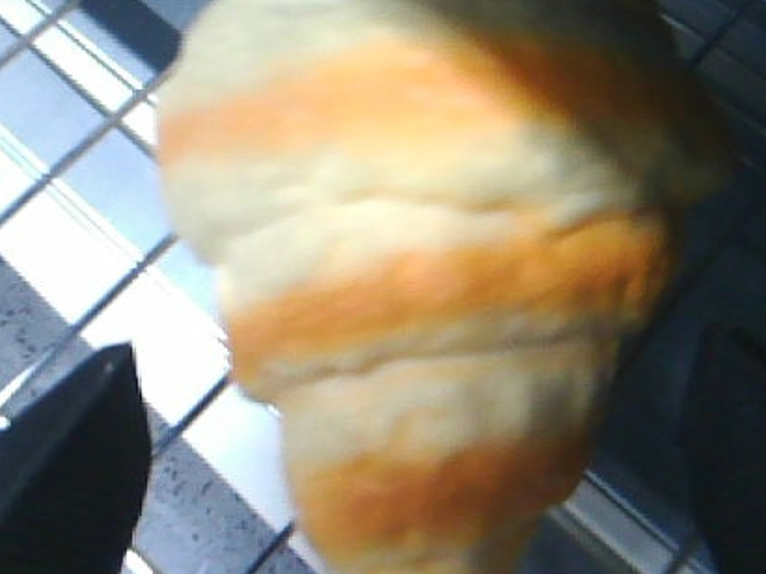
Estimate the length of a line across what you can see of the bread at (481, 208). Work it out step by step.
Actual size ≈ 7.4 cm
Edge pixels: (176, 63), (660, 293)
Size in pixels = √((660 - 176)² + (293 - 63)²) = 536 px
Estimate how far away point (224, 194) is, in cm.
11.7
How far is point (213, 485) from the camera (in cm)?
20.7
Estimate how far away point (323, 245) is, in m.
0.11
